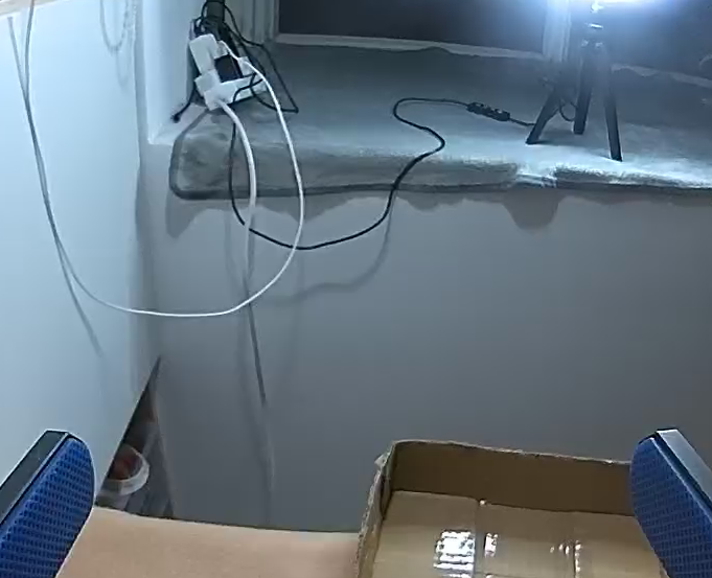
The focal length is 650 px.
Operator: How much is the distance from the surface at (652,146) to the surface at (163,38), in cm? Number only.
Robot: 68.5
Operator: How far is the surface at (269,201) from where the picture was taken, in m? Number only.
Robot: 0.769
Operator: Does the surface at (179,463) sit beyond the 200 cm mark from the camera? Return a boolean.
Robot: False
